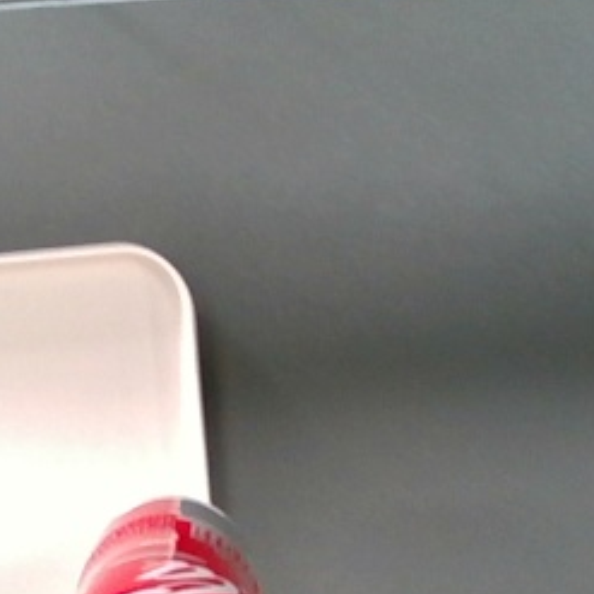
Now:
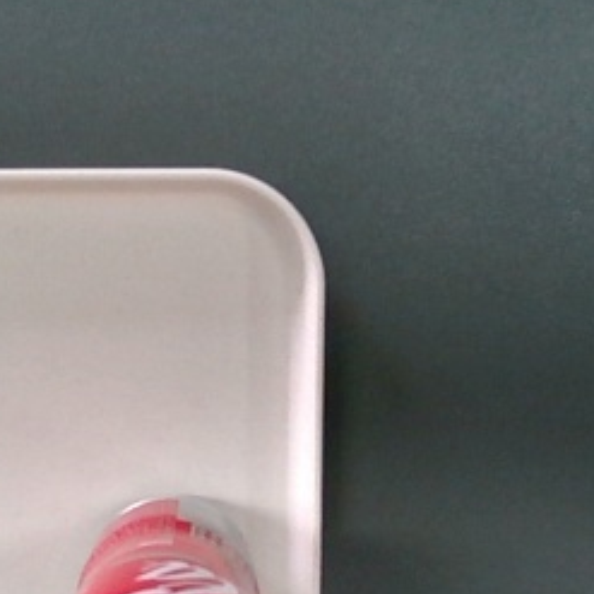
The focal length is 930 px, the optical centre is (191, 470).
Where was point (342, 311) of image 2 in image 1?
[208, 326]
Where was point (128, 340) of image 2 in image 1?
[76, 355]
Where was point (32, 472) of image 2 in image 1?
[22, 442]
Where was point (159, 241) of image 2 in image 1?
[91, 293]
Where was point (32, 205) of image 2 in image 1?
[12, 277]
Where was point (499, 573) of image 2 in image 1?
[327, 487]
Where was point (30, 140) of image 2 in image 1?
[8, 239]
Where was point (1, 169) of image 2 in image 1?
out of view
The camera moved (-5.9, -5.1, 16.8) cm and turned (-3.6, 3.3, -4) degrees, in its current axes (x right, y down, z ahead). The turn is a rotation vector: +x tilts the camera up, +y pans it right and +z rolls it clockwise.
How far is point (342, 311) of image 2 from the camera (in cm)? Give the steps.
Same point in image 1: (208, 326)
Lens distortion: small
Corrected for the turn = (208, 326) rotated by (3.6, -3.3, 4) degrees = (167, 265)
Shift in x = 167 − 342 = -175 px
Pixels from centre = 167 − 191 = -24 px
Depth = (focal length × move right − pixels from centre × move ahead) / shift = (930 × (-5.9) − (-24) × 16.8) / (-175) = (-5487 − (-403.2)) / (-175) = -5083.8 / (-175) = 29.1 cm
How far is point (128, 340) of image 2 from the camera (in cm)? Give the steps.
Same point in image 1: (76, 355)
Lens distortion: small
Corrected for the turn = (76, 355) rotated by (3.6, -3.3, 4) degrees = (30, 284)
Shift in x = 30 − 128 = -98 px
Pixels from centre = 30 − 191 = -161 px
Depth = (focal length × move right − pixels from centre × move ahead) / shift = (930 × (-5.9) − (-161) × 16.8) / (-98) = (-5487 − (-2704.8)) / (-98) = -2782.2 / (-98) = 28.4 cm
